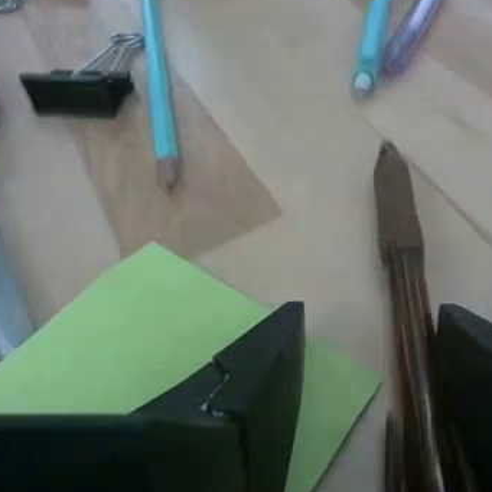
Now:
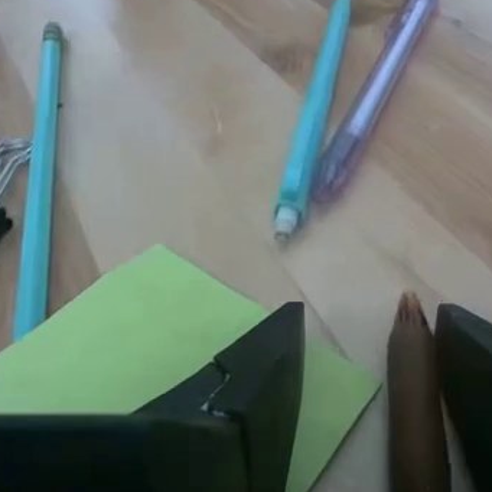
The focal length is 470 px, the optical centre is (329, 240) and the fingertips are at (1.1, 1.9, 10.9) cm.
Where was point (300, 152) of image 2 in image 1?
[373, 30]
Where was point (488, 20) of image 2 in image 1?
out of view
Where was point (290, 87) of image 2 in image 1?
[350, 2]
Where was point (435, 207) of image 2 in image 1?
[477, 82]
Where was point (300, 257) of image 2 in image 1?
[374, 112]
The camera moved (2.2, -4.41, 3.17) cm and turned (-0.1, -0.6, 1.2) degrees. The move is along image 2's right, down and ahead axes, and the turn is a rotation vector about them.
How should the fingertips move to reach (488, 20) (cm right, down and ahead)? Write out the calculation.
Same point in image 1: out of view, so can't triangulate
Depth ≈ 17.1 cm
Right of the camera = (x - centre x) * depth / focal length = (488 - 329) * 17.1 / 470 = 5.8 cm
Down from the camera = (y - centre y) * depth / focal length = (20 - 240) * 17.1 / 470 = -8.0 cm
From the fingertips = (right, down, depth) - fingertips = (5.8, -8.0, 17.1) - (1.1, 1.9, 10.9) = (4.7, -9.9, 6.2) cm
Would closing now pinch that exact spot? no
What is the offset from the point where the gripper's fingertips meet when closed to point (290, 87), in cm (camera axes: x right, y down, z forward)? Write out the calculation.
Same point in image 1: (350, 2)
Lens distortion: small
Without the rotation = (350, 2) rotated by (0.1, 0.6, -1.2) degrees = (350, 0)
Shift in y = 0 - 87 = -87 px
Pixels from centre = 0 - 240 = -240 px
Depth = (focal length * move down - pixels from centre * move ahead) / shift = (470 * (-4.41) - (-240) * 3.17) / (-87) = (-2072.7 - (-760.8)) / (-87) = -1311.9 / (-87) = 15.1 cm
Right of the camera = (x - centre x) * depth / focal length = (290 - 329) * 15.1 / 470 = -1.3 cm
Down from the camera = (y - centre y) * depth / focal length = (87 - 240) * 15.1 / 470 = -4.9 cm
From the fingertips = (right, down, depth) - fingertips = (-1.3, -4.9, 15.1) - (1.1, 1.9, 10.9) = (-2.4, -6.8, 4.2) cm
Would closing now pinch that exact spot? no
